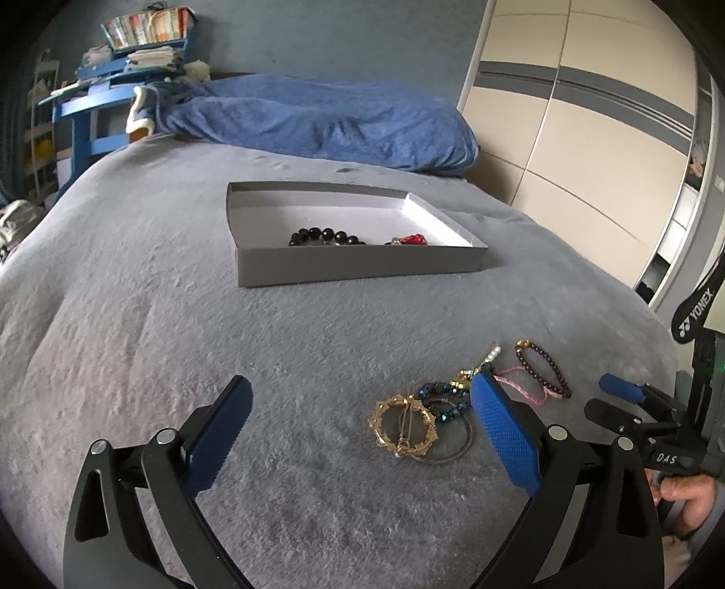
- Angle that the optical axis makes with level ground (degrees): 35
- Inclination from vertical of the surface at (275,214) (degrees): 87
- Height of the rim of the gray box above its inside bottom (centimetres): 3.4
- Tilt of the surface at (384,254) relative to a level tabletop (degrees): 88
